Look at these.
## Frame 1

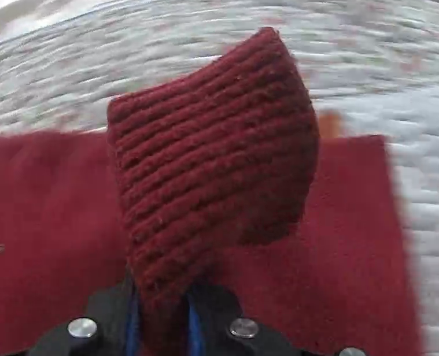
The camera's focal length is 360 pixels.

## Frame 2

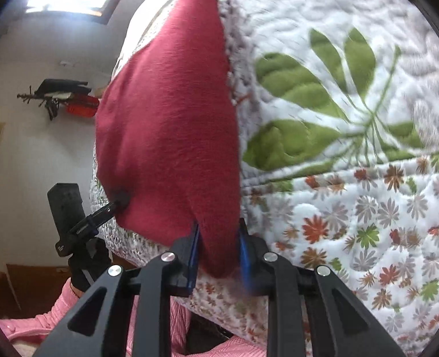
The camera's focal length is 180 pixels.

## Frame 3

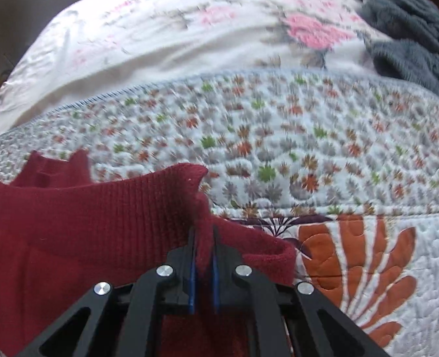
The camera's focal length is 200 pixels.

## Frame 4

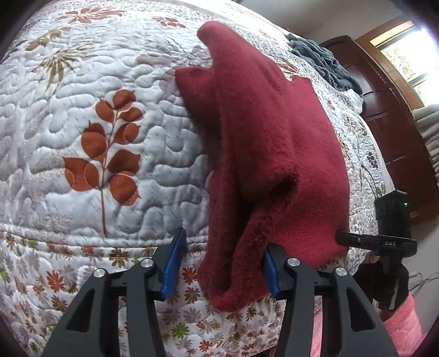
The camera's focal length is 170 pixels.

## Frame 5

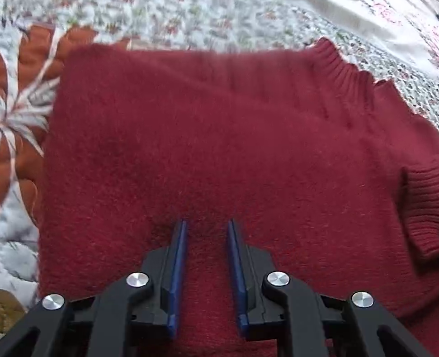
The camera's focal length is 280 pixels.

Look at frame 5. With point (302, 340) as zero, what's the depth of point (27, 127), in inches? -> By about 2.6in.
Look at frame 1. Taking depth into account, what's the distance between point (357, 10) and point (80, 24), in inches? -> ~10.6in
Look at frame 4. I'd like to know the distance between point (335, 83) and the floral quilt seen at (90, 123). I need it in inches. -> Estimated: 44.4in.
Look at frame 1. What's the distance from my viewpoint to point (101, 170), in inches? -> Depth: 9.2in.
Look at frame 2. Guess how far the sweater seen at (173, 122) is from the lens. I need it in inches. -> 4.0in.
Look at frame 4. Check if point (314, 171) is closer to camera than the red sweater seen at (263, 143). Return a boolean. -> false
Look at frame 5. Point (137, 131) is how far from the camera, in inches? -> I'd say 5.2in.
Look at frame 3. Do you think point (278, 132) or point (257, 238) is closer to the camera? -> Should be point (257, 238).
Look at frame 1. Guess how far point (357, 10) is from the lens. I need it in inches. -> That's 10.8in.
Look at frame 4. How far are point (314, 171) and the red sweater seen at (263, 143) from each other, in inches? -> 3.7in
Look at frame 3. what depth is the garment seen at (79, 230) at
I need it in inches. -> It's about 5.5in away.
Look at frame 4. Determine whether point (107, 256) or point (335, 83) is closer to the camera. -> Point (107, 256) is nearer.
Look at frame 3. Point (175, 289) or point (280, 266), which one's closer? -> point (175, 289)
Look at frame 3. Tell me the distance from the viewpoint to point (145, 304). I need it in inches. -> That's 2.2in.
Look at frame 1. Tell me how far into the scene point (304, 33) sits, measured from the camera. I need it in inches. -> Close to 10.7in.
